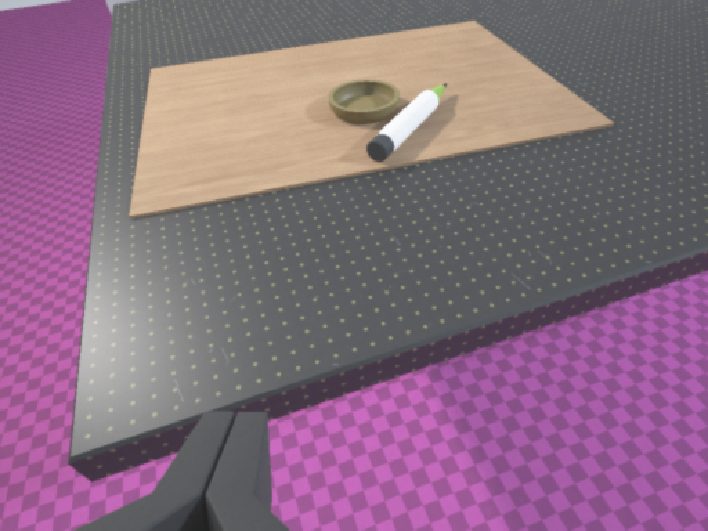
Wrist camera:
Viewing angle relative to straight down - 44 degrees
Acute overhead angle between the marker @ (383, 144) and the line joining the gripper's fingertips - 59 degrees
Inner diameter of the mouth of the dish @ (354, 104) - 2 inches
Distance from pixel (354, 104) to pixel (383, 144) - 4 inches
